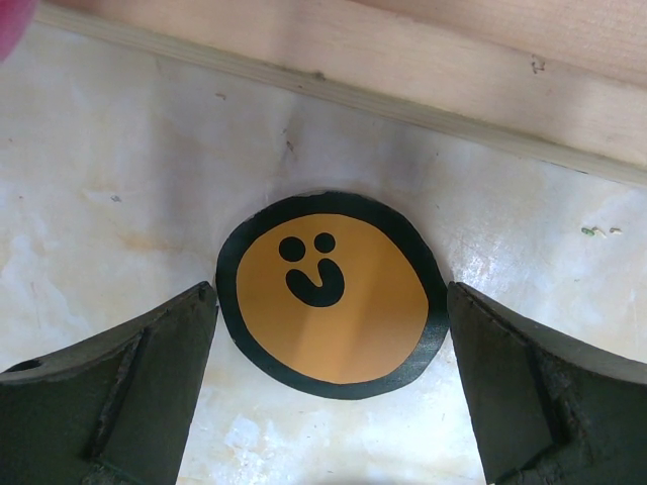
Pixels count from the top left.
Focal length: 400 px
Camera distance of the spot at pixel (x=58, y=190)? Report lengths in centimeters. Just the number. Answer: 14.5
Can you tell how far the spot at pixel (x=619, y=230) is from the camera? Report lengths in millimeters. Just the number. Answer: 142
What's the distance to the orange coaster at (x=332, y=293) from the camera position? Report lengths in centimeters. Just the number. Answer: 15.0
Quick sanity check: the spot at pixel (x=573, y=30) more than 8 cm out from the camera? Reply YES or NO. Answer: YES
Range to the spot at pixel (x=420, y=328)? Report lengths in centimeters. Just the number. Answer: 15.2
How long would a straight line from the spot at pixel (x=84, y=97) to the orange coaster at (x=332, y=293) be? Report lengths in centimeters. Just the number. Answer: 11.2
